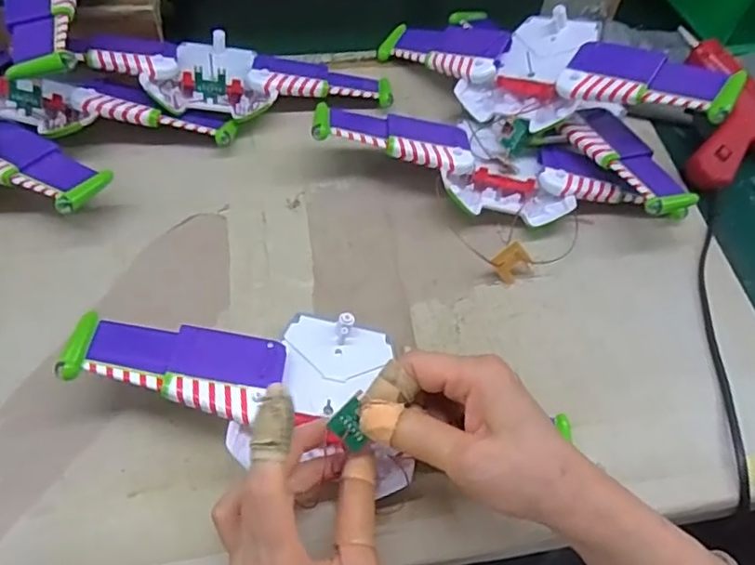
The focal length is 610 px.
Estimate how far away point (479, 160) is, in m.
0.454
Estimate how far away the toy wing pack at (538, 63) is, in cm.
50.2
